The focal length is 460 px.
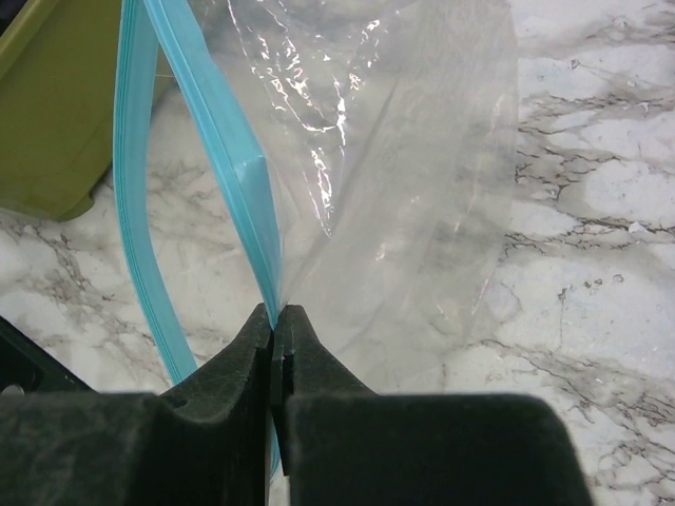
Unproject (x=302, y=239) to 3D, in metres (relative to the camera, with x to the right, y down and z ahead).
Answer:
(-0.030, -0.011, 0.380)

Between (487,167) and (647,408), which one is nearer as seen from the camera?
(647,408)

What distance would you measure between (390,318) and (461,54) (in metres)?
0.225

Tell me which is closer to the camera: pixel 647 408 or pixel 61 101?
pixel 647 408

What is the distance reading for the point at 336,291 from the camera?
14.27 inches

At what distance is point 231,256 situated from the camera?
39.2 centimetres

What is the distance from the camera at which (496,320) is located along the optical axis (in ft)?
1.085

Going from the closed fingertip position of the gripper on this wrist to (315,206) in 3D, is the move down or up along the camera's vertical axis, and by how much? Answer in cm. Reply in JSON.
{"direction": "up", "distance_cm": 5.9}

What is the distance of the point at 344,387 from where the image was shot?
0.267ft

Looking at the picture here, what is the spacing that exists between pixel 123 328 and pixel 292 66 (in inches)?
11.29

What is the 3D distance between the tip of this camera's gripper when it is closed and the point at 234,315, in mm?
242

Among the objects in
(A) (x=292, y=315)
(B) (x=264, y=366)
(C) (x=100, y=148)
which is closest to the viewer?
(B) (x=264, y=366)

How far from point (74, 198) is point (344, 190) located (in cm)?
25.8

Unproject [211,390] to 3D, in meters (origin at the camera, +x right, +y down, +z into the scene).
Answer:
(-0.022, 0.024, 0.078)

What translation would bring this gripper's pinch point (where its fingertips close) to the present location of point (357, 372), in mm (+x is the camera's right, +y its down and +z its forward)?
(33, 70, 196)

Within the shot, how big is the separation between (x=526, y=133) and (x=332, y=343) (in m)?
0.217

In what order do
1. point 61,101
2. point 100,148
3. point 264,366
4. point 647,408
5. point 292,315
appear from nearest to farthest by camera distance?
point 264,366, point 292,315, point 647,408, point 61,101, point 100,148

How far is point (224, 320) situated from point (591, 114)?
1.066 feet

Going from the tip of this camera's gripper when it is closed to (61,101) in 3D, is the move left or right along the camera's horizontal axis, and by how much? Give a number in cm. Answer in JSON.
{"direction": "left", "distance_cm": 19.8}

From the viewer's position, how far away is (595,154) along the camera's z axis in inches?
13.47

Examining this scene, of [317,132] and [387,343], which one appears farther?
[317,132]

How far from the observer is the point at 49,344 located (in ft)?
1.368

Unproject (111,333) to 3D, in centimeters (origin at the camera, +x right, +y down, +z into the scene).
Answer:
(-20.8, 7.4, 40.3)

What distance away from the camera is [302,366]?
0.300 feet

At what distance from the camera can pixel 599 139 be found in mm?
344

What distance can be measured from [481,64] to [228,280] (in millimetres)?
274

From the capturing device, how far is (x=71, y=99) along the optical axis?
0.347 meters
